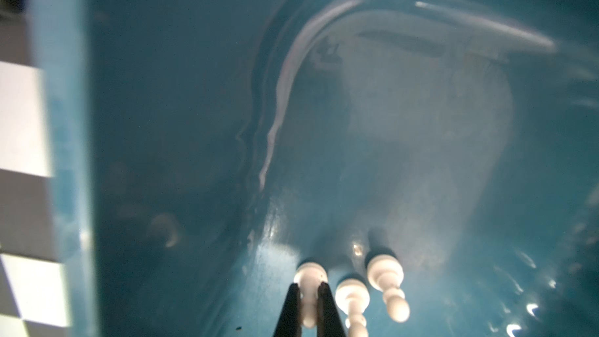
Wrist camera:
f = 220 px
Could you work out how far sideways the hand must move to line up with the white pawn at <310, 272>, in mm? 3 mm to the right
Estimate the vertical offset, in the gripper's frame, from the end-effector axis to the white pawn at <310, 272>. Measure in mm. 2 mm up
i need the depth for the white pawn at <310, 272>
Measure in mm. 102 mm
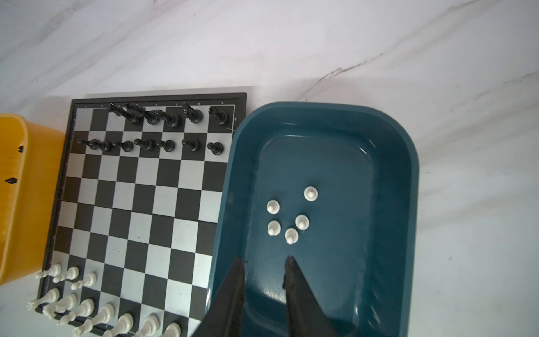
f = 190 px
Could you work out how far sideways the hand must move to line up with the dark blue tray at <335, 152>, in mm? 90 mm to the right
i need the depth for the dark blue tray at <335, 152>
Measure in mm. 225 mm
